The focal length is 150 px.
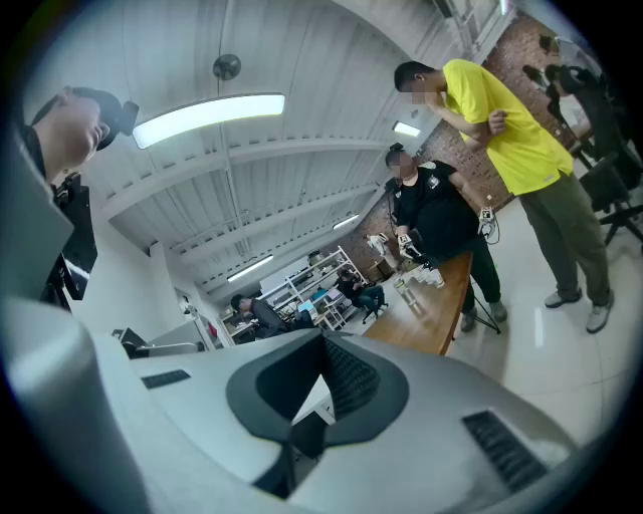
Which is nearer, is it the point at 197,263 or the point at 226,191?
the point at 226,191

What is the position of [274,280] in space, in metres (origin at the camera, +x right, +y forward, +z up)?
(-1.364, 4.228, -0.770)

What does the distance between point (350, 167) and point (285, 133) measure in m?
1.86

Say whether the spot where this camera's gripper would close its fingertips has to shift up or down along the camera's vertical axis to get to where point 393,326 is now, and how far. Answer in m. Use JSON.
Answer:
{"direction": "down", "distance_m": 0.346}

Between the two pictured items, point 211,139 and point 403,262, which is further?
point 403,262

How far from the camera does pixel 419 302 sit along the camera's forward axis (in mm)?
769

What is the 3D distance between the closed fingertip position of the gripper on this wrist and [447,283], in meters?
0.93

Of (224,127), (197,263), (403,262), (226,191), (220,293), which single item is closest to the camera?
(224,127)

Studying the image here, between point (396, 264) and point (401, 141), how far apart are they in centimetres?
355.8

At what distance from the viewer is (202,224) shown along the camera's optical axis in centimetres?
200.3

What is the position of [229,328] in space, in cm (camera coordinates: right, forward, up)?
(-223.9, 312.7, -181.6)

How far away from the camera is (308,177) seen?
8.772 ft

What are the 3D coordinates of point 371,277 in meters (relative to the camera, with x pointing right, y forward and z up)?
(1.713, 5.129, -0.829)

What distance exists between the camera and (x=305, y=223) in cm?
414.7

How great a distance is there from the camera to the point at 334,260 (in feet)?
15.81

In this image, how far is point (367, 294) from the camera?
2.97 m

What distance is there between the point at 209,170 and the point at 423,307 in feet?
7.06

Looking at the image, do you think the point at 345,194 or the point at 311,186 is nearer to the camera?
the point at 311,186

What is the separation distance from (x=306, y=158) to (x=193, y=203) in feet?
6.01

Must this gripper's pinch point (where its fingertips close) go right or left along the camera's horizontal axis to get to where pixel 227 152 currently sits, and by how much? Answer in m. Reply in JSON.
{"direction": "left", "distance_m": 0.964}

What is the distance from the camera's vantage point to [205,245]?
7.661 ft

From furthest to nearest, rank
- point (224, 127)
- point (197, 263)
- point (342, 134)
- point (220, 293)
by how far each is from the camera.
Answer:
point (220, 293) → point (197, 263) → point (342, 134) → point (224, 127)

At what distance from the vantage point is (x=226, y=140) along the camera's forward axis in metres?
1.16

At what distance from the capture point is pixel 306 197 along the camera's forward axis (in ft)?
10.46

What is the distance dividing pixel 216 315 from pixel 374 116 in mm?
5477

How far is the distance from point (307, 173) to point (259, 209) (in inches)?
43.46

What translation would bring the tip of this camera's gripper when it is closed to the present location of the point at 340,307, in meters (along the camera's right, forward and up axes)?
(0.509, 3.998, -1.458)
